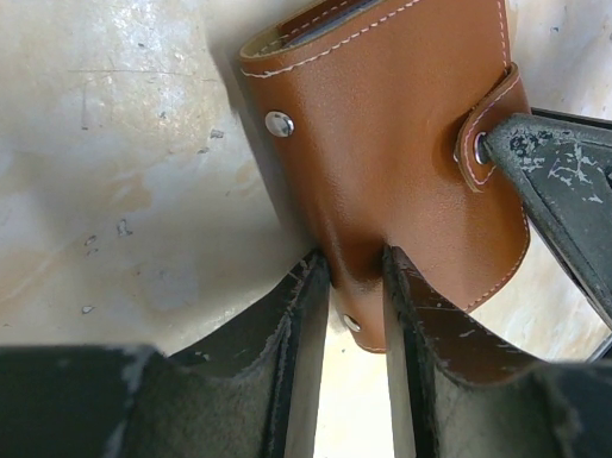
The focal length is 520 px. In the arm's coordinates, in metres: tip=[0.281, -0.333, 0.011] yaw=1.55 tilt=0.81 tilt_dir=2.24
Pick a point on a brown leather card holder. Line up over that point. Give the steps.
Brown leather card holder: at (381, 74)
Going straight down, the gripper lands at: (350, 259)
Gap right in the image ≈ 0.001 m
Gap up in the image ≈ 0.054 m
Image right, in the arm's axes = (cos(yaw), sin(yaw)) = (cos(1.55), sin(1.55)) = (0.021, 1.000)
Image up, in the arm's axes = (-sin(yaw), cos(yaw)) = (-1.000, 0.021)
Move = gap right × image right + gap up × image up = 0.001 × (0.021, 1.000) + 0.054 × (-1.000, 0.021) = (-0.054, 0.002) m
Target = tip + move = (0.281, -0.333) + (-0.054, 0.002) = (0.227, -0.331) m
Length of the move = √((-0.054)² + 0.002²) = 0.054 m
Lined up before the move (within 0.02 m)? 0.054 ≥ 0.02, so no
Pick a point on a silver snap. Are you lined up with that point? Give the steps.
Silver snap: at (280, 126)
Going straight down, the gripper lands at: (350, 259)
Gap right in the image ≈ -0.024 m
Gap up in the image ≈ 0.045 m
Image right, in the arm's axes = (cos(yaw), sin(yaw)) = (cos(1.55), sin(1.55)) = (0.021, 1.000)
Image up, in the arm's axes = (-sin(yaw), cos(yaw)) = (-1.000, 0.021)
Move = gap right × image right + gap up × image up = -0.024 × (0.021, 1.000) + 0.045 × (-1.000, 0.021) = (-0.046, -0.023) m
Target = tip + move = (0.281, -0.333) + (-0.046, -0.023) = (0.235, -0.356) m
Length of the move = √((-0.046)² + (-0.023)²) = 0.051 m
Lined up (within 0.02 m)? 0.051 ≥ 0.02, so no
